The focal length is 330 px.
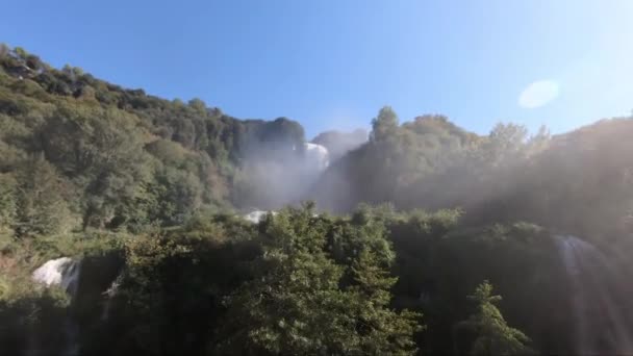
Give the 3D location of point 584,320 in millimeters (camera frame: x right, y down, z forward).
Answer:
(11094, 5881, 13586)

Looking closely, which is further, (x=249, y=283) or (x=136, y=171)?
(x=136, y=171)

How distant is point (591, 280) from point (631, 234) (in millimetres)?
3448

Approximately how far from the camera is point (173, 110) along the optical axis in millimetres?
55188

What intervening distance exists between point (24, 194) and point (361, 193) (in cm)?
3454

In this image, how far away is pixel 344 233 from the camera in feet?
56.5

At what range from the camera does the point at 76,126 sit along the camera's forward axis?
2761 cm

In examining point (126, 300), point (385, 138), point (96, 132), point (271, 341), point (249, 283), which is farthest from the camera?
point (385, 138)

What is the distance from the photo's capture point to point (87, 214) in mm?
26906

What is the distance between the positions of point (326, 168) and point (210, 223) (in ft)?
151

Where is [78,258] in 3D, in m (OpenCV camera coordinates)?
(-13.25, 4.49, 18.28)

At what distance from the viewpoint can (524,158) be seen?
25.2m

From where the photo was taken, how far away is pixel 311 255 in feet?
37.9

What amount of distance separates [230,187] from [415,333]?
40462 mm

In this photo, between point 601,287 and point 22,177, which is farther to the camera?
point 22,177

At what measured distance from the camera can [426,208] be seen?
100.0 ft

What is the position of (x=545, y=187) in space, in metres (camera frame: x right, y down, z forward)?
(14.62, 0.63, 21.00)

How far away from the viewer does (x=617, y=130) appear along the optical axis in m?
20.8

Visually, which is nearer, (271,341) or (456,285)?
(271,341)

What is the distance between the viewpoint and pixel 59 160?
90.3 ft

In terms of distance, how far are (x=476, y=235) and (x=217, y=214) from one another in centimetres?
1506

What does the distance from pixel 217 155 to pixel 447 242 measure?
141 feet

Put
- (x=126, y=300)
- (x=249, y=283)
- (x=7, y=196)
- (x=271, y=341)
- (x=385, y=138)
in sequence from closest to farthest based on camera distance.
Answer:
(x=271, y=341), (x=249, y=283), (x=126, y=300), (x=7, y=196), (x=385, y=138)
